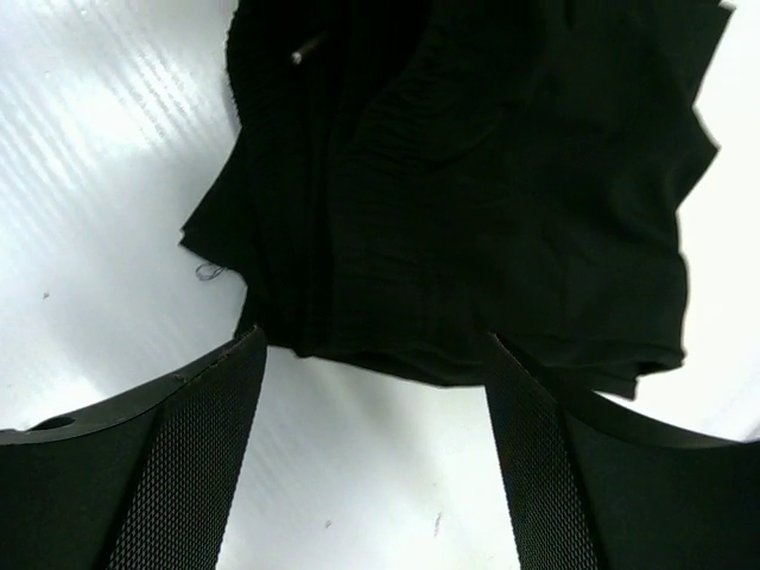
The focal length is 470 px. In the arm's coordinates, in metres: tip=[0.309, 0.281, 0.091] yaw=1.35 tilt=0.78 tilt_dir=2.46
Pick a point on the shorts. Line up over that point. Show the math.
Shorts: pixel (475, 202)
Where the gripper would land: (349, 322)
Error right in the picture: about 0.061 m
Error up in the picture: about 0.042 m
Picture right, in the arm's axes = (cos(yaw), sin(yaw)) = (cos(1.35), sin(1.35)) = (0.219, 0.976)
Picture up, in the arm's axes = (-sin(yaw), cos(yaw)) = (-0.976, 0.219)
Move = error right * picture right + error up * picture up = 0.061 * (0.219, 0.976) + 0.042 * (-0.976, 0.219) = (-0.028, 0.069) m
New position = tip + move = (0.309, 0.281) + (-0.028, 0.069) = (0.281, 0.350) m
Distance to move = sqrt((-0.028)^2 + 0.069^2) = 0.074 m
Already lined up (within 0.02 m)? 0.074 >= 0.02, so no
